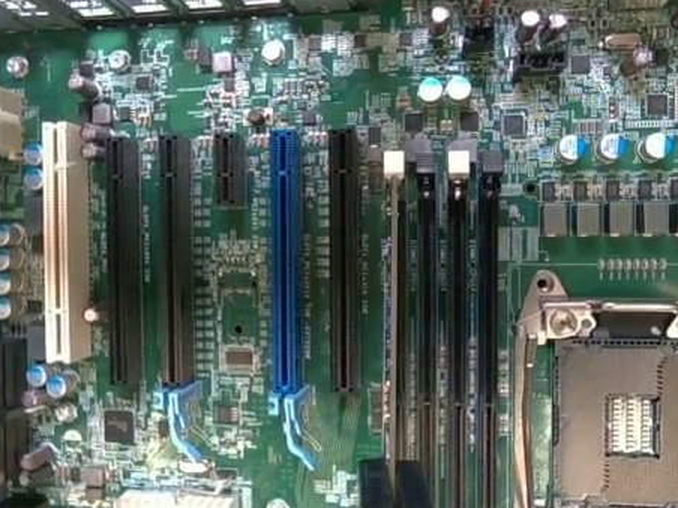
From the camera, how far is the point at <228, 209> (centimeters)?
21.6
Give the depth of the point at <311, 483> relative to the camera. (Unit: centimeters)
21.3
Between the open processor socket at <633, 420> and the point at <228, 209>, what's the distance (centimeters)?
15.8
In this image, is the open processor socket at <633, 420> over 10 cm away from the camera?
Yes
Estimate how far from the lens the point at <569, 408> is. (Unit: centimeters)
19.8
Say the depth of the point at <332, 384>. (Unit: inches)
8.0
